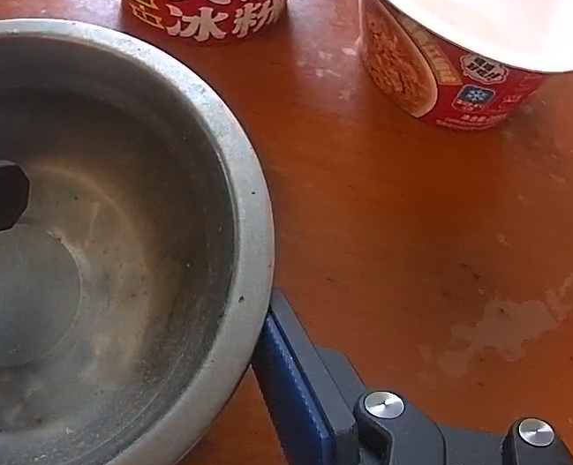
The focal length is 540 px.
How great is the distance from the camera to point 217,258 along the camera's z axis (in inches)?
4.97

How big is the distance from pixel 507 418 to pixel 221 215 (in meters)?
0.111

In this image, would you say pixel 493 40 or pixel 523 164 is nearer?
pixel 523 164

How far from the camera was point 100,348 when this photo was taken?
0.467ft

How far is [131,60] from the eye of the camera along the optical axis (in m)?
0.137

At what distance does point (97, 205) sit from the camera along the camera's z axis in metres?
0.154

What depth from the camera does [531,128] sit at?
0.697ft

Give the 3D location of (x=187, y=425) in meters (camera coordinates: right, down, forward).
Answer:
(-0.017, 0.037, 0.099)

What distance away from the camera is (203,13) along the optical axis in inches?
7.30

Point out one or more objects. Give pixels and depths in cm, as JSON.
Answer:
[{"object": "steel bowl", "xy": [91, 170], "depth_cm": 15.4}]

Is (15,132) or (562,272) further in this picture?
(562,272)

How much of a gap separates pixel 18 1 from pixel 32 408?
0.590 ft

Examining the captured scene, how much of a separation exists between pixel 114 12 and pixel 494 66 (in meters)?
0.155

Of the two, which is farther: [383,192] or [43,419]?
[383,192]

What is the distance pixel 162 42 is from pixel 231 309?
0.136 m

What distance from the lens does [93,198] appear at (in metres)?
0.154

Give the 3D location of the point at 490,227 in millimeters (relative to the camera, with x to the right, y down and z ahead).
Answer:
(74, 0, 187)

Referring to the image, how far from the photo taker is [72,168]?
154 mm
